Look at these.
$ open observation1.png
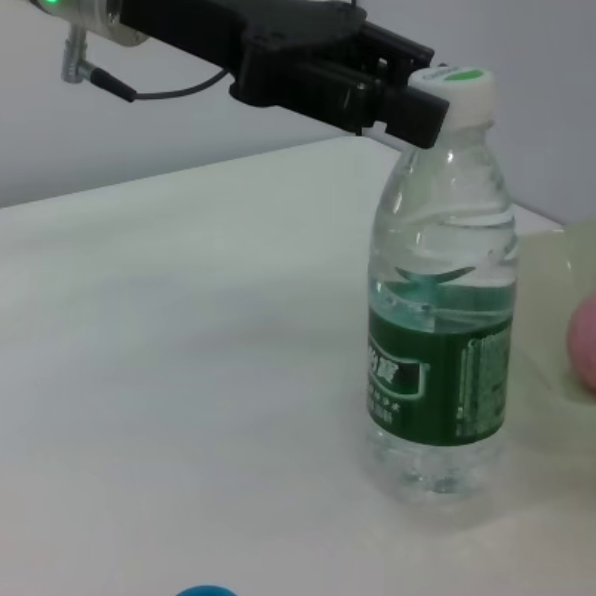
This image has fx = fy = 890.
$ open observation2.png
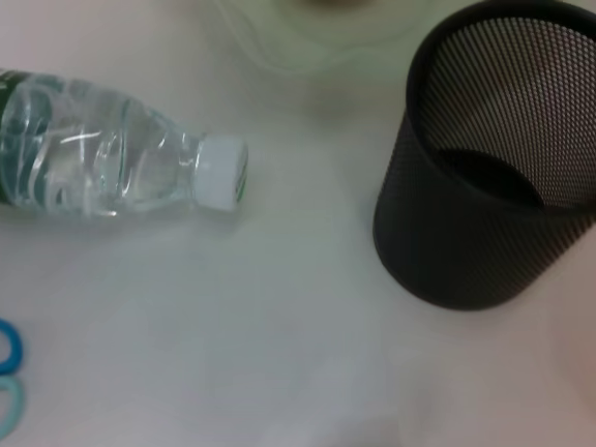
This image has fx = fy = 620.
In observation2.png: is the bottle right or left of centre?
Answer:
left
